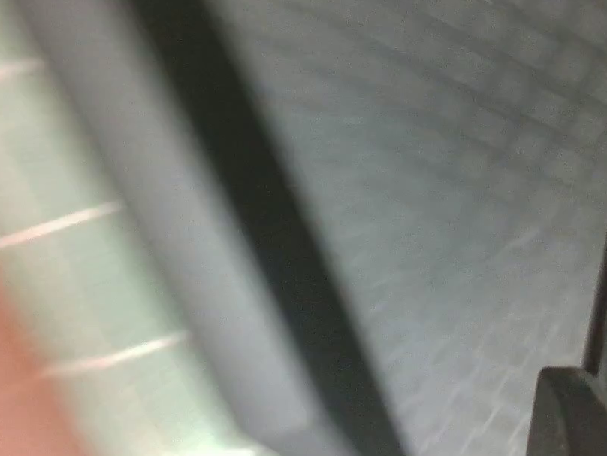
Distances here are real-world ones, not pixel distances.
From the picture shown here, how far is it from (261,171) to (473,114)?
55 millimetres

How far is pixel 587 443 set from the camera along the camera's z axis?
0.294ft

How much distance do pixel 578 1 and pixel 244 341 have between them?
12.0cm

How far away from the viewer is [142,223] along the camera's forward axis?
18.4 centimetres

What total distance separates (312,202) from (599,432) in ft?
0.328

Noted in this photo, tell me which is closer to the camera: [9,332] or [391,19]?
[391,19]

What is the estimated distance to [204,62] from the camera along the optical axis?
0.171 metres

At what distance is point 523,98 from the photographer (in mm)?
160

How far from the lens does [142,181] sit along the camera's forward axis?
7.11 inches

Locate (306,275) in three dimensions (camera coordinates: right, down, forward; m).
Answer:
(0.001, 0.013, 0.182)

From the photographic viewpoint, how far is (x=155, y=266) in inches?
7.38

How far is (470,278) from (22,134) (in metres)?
0.122

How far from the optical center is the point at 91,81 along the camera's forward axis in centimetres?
17.4

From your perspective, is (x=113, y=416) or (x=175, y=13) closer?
(x=175, y=13)

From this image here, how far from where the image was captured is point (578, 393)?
0.332 ft

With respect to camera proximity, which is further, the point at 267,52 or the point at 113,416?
the point at 113,416

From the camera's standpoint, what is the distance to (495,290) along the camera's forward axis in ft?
0.580

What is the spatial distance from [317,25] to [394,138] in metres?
0.033

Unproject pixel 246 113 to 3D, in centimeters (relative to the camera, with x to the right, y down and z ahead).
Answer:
(-1.4, -2.9, 17.3)

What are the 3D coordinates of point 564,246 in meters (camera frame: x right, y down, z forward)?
(0.068, 0.005, 0.171)

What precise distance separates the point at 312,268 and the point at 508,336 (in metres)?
0.056
